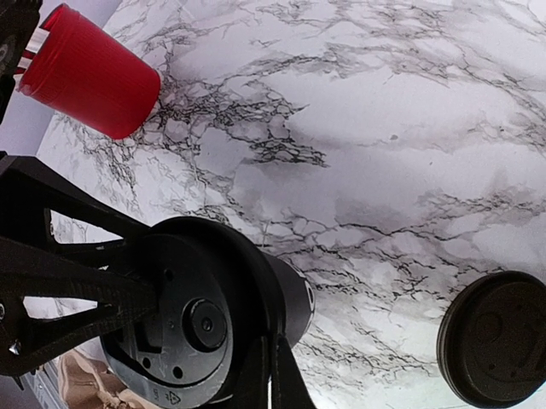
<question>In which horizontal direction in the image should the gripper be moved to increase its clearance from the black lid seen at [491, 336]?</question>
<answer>Left</answer>
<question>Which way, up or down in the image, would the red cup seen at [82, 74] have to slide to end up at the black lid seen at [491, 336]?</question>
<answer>Down</answer>
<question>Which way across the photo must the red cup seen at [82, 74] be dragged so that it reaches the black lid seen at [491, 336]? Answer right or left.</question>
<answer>Right</answer>
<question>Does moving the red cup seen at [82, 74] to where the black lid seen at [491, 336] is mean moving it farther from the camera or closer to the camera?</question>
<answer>Closer</answer>
